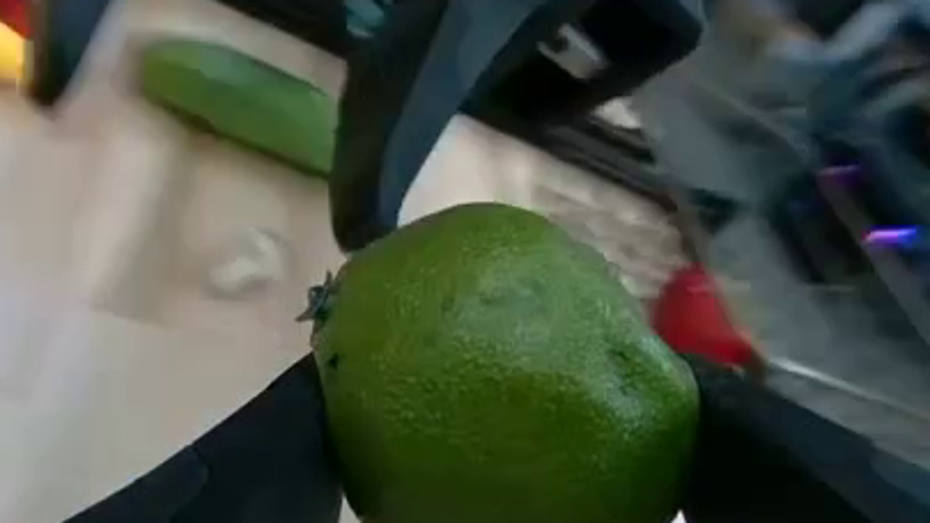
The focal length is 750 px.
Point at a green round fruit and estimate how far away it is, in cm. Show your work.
Location: (510, 393)
Endpoints: (356, 512), (633, 300)
Span in pixels = √((633 - 356)² + (512 - 300)²) = 349 px
Real span ≈ 4.2 cm
Depth = focal length × real span / span in pixels = 750 × 4.2 / 349 = 9.0 cm
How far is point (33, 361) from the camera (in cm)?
27.3
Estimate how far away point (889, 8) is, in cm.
431.6
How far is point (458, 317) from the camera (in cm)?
8.4
